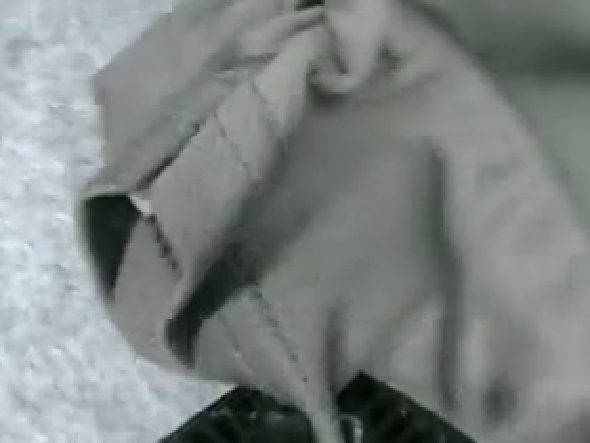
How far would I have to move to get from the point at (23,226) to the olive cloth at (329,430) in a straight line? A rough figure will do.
7 cm
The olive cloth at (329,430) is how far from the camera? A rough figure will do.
12 cm
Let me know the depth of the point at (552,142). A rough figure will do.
13 cm
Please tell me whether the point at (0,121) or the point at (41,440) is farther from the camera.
The point at (41,440)
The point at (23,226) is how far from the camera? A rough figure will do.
16 cm
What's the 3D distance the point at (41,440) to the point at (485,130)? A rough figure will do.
11 cm
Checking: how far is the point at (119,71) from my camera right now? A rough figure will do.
14 cm
